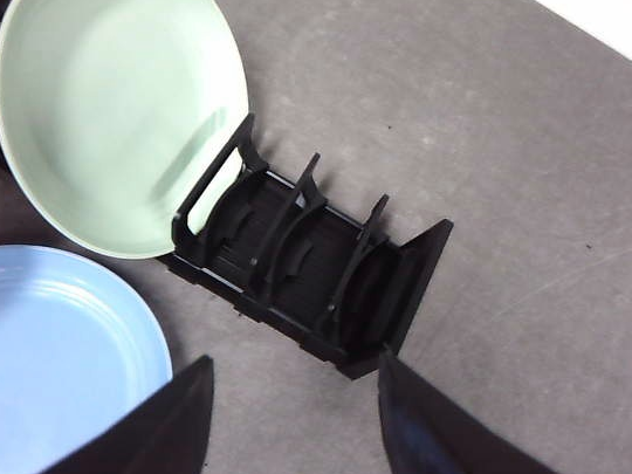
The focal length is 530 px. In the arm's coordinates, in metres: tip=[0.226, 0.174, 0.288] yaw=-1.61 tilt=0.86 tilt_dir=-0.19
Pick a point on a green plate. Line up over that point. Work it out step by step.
Green plate: at (119, 83)
Where the gripper would land: (220, 468)
Gap right in the picture: about -0.092 m
Gap up in the picture: about 0.230 m
Picture right, in the arm's axes = (cos(yaw), sin(yaw)) = (cos(-1.61), sin(-1.61)) = (-0.039, -0.999)
Picture up, in the arm's axes = (-sin(yaw), cos(yaw)) = (0.999, -0.039)
Move = gap right * picture right + gap up * picture up = -0.092 * (-0.039, -0.999) + 0.230 * (0.999, -0.039) = (0.233, 0.083) m
New position = tip + move = (0.226, 0.174) + (0.233, 0.083) = (0.459, 0.257) m
Length of the move = sqrt(0.233^2 + 0.083^2) = 0.247 m
Already lined up (within 0.02 m)? 0.247 >= 0.02, so no
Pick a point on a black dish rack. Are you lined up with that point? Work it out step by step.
Black dish rack: at (321, 275)
Where the gripper would land: (220, 468)
Gap right in the picture: about 0.068 m
Gap up in the picture: about 0.144 m
Picture right, in the arm's axes = (cos(yaw), sin(yaw)) = (cos(-1.61), sin(-1.61)) = (-0.039, -0.999)
Picture up, in the arm's axes = (-sin(yaw), cos(yaw)) = (0.999, -0.039)
Move = gap right * picture right + gap up * picture up = 0.068 * (-0.039, -0.999) + 0.144 * (0.999, -0.039) = (0.141, -0.074) m
New position = tip + move = (0.226, 0.174) + (0.141, -0.074) = (0.367, 0.100) m
Length of the move = sqrt(0.141^2 + (-0.074)^2) = 0.159 m
Lined up (within 0.02 m)? 0.159 >= 0.02, so no
